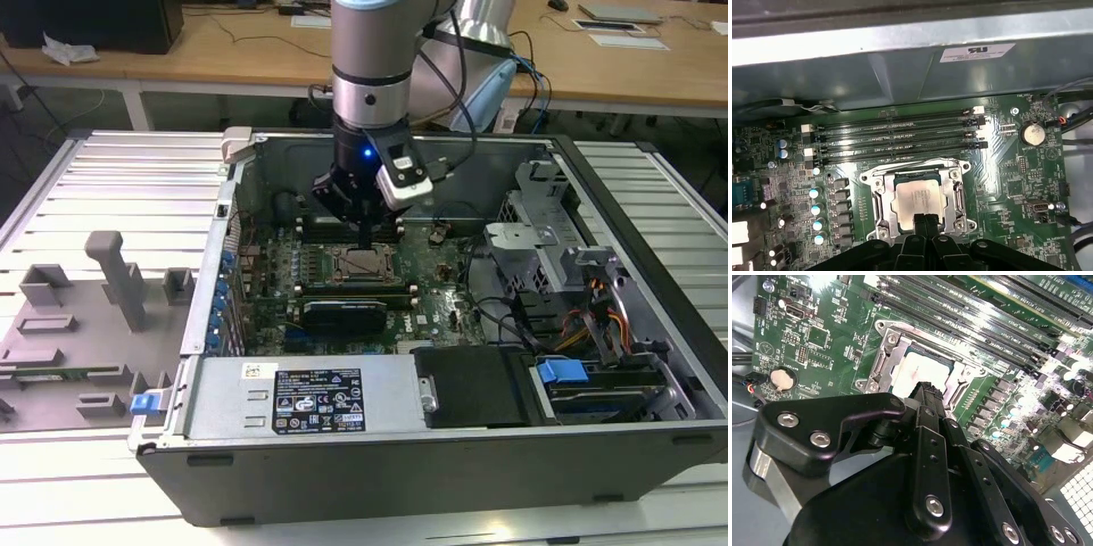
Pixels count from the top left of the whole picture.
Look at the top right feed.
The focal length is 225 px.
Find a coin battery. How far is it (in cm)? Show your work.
Position in the image: (1032, 134)
Endpoints: (1019, 134), (1045, 134)
Apparent size = 1045 − 1019 = 26 px
True size ≈ 2.3 cm
Distance = focal length × true size ÷ apparent size = 225 × 2.3 ÷ 26 = 19.9 cm
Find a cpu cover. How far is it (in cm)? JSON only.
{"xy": [879, 199], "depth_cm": 20.1}
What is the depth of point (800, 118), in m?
0.204
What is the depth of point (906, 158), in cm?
20.6
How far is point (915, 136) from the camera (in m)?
0.206
